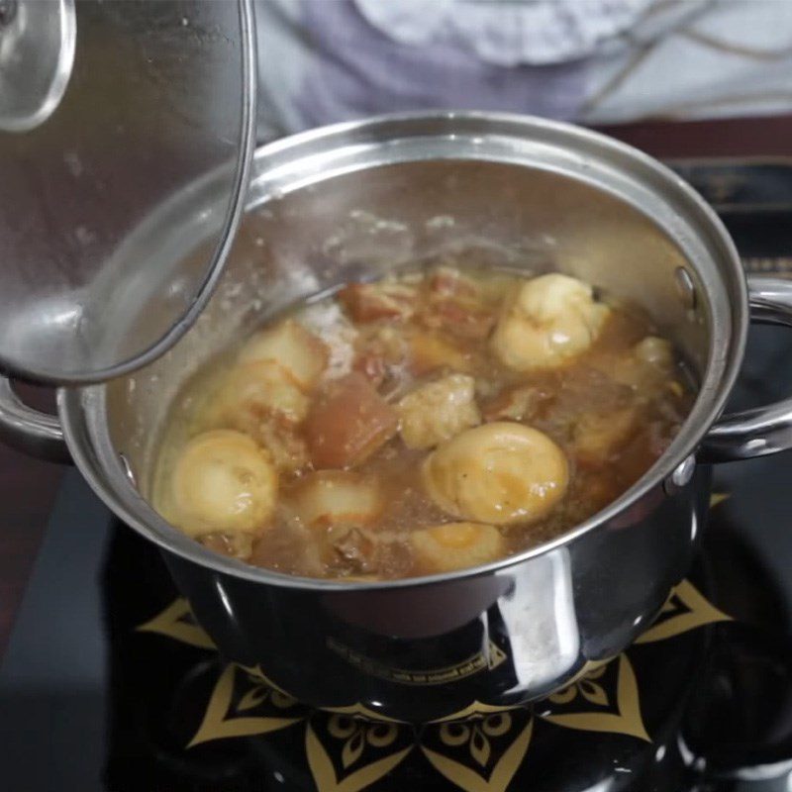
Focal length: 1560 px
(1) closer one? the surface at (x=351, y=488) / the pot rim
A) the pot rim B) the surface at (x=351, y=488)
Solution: A)
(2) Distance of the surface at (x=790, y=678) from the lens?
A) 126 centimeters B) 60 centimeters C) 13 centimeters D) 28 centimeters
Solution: B)
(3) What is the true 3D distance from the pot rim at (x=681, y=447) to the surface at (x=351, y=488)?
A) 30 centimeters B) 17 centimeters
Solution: B)
